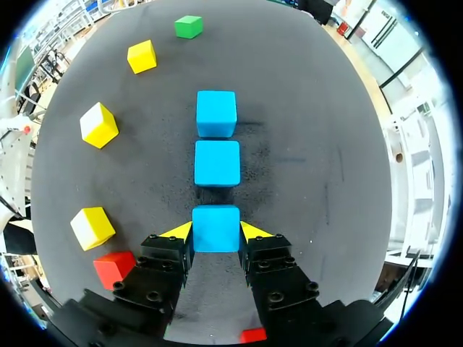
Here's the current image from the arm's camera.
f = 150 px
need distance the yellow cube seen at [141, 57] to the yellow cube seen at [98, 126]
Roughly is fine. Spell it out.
ten centimetres

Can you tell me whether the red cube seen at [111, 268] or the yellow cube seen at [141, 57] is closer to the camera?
the red cube

